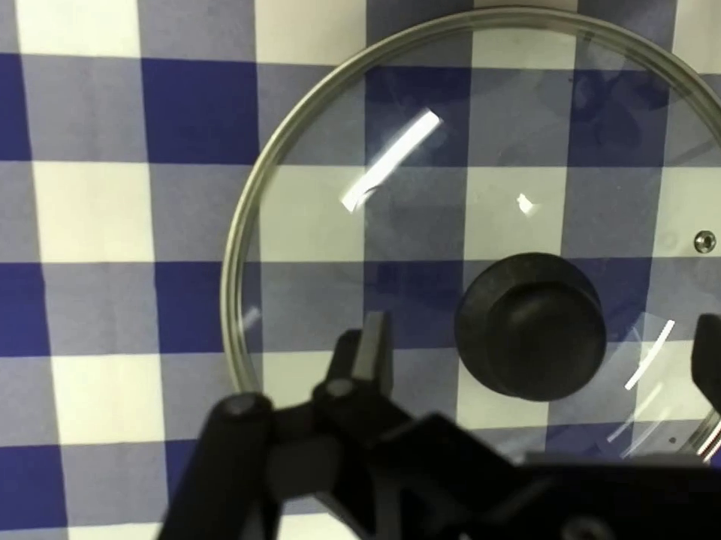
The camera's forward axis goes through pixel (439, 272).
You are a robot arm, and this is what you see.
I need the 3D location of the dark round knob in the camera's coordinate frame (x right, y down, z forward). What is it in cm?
(3.4, 2.1, 20.0)

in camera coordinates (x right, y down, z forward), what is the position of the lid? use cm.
(3.2, -6.0, 24.1)

